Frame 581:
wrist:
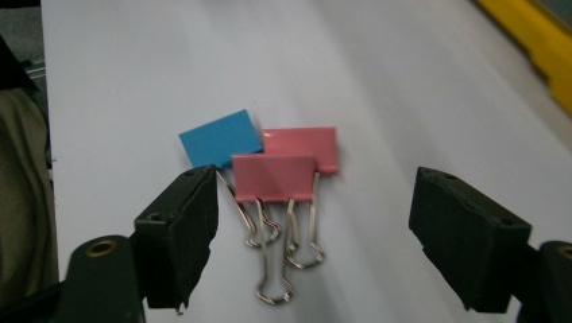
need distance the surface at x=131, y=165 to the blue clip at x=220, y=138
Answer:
From the surface at x=131, y=165 to the blue clip at x=220, y=138 it is 2.4 inches.
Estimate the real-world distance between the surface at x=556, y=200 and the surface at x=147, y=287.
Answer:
The surface at x=147, y=287 lies at a distance from the surface at x=556, y=200 of about 8.3 inches.
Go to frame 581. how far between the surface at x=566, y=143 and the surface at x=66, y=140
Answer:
The segment joining the surface at x=566, y=143 and the surface at x=66, y=140 has a length of 12.4 inches.
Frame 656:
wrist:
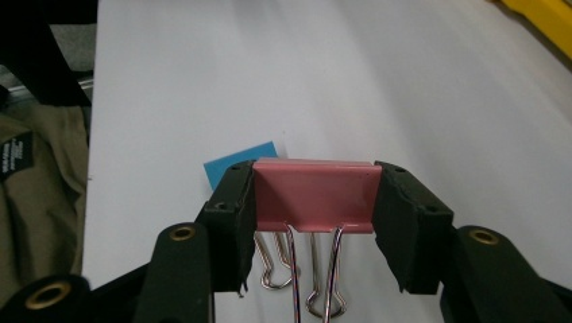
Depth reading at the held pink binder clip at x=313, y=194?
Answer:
The held pink binder clip at x=313, y=194 lies at roughly 3.2 inches from the camera.
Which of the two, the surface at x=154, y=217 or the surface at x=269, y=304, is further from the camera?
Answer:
Given the surface at x=154, y=217 and the surface at x=269, y=304, the farther one from the lens is the surface at x=154, y=217.
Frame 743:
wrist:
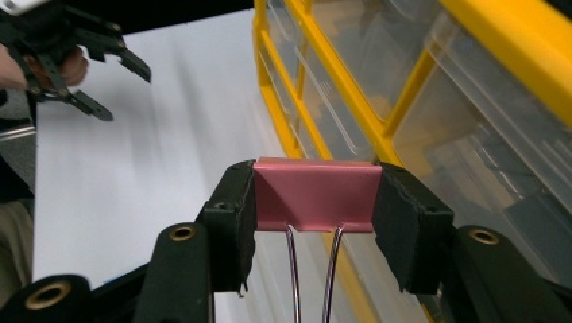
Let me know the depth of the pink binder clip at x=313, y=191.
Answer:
Seen from the camera, the pink binder clip at x=313, y=191 lies at a depth of 3.2 inches.
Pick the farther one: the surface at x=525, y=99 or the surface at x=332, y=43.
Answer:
In this photo, of the surface at x=525, y=99 and the surface at x=332, y=43, the more distant one is the surface at x=332, y=43.
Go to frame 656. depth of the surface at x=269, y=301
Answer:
The camera sees the surface at x=269, y=301 at a depth of 5.6 inches.
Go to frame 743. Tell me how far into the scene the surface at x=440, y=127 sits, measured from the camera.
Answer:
The camera depth at the surface at x=440, y=127 is 5.1 inches.
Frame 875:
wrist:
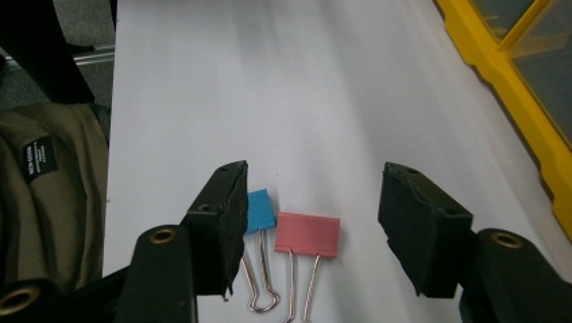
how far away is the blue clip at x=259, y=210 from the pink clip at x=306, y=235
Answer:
The 3D distance between the pink clip at x=306, y=235 and the blue clip at x=259, y=210 comes to 1.4 inches.
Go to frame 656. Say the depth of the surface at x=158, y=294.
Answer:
The camera depth at the surface at x=158, y=294 is 1.9 inches.
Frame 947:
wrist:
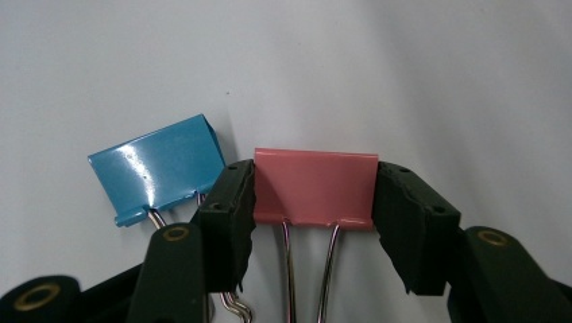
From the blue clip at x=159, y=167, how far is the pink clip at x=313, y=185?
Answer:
As the crow flies, the blue clip at x=159, y=167 to the pink clip at x=313, y=185 is 2.0 inches.
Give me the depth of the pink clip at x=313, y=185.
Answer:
Measured from the camera, the pink clip at x=313, y=185 is 3.5 inches away.
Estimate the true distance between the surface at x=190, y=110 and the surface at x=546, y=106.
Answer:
The surface at x=190, y=110 and the surface at x=546, y=106 sit about 5.9 inches from each other.
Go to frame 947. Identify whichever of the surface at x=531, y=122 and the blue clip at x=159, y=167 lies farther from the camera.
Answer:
For the surface at x=531, y=122 versus the blue clip at x=159, y=167, the deeper object is the surface at x=531, y=122.
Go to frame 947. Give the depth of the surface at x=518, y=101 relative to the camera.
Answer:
Along the camera's viewing axis, the surface at x=518, y=101 is 4.9 inches out.
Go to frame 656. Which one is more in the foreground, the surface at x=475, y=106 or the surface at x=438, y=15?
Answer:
For the surface at x=475, y=106 versus the surface at x=438, y=15, closer to the camera is the surface at x=475, y=106.
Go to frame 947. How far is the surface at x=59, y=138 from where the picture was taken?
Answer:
The z-distance from the camera to the surface at x=59, y=138 is 4.7 inches.
